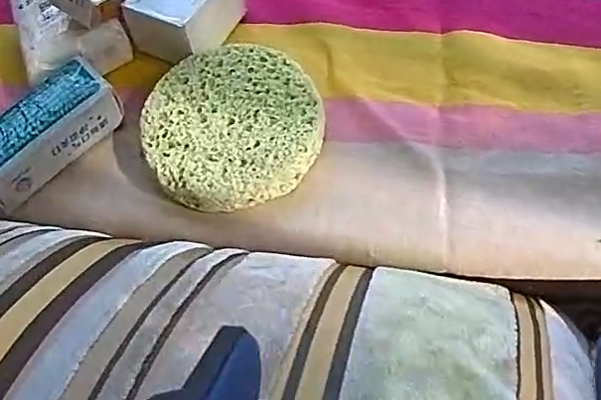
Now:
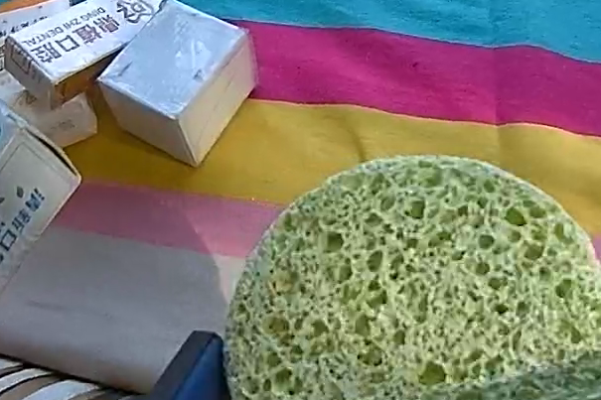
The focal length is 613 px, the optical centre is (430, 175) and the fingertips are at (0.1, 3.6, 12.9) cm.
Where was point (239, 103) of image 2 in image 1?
[233, 25]
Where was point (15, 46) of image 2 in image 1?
out of view
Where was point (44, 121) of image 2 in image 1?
[89, 47]
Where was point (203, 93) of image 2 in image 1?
[203, 9]
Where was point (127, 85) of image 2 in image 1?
[144, 8]
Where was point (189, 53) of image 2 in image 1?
out of view
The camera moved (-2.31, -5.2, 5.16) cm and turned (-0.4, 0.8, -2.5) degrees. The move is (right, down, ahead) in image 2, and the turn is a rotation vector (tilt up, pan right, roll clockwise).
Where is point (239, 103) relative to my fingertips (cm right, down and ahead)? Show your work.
Match in image 1: (233, 25)
Lens distortion: too large to triangulate
Estimated depth ≈ 22.7 cm
Right of the camera ≈ -7.3 cm
Down from the camera ≈ -2.8 cm
Offset = (right, down, depth) - fingertips = (-7.3, -2.8, 22.7) - (0.1, 3.6, 12.9) = (-7.4, -6.4, 9.8) cm
Would the fingertips close on that exact spot? no
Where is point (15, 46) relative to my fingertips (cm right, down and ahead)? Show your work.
Match in image 1: out of view, so can't triangulate
Estimated depth ≈ 17.5 cm
Right of the camera ≈ -14.5 cm
Down from the camera ≈ -4.5 cm
Offset = (right, down, depth) - fingertips = (-14.5, -4.5, 17.5) - (0.1, 3.6, 12.9) = (-14.6, -8.1, 4.6) cm
Would the fingertips close on that exact spot? no
